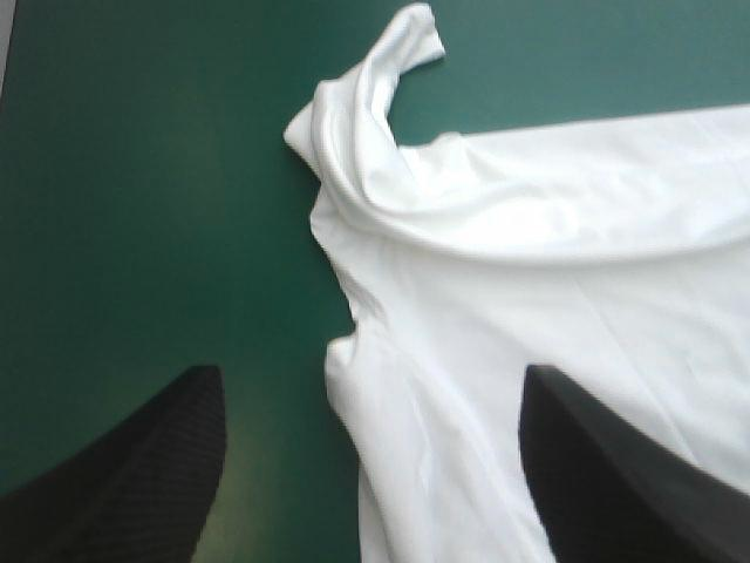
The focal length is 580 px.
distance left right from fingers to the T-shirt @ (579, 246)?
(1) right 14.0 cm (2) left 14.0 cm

(1)

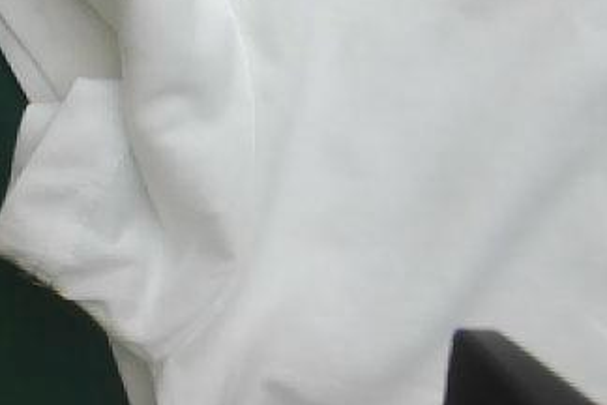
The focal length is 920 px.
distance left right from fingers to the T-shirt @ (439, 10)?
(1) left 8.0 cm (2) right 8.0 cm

(2)

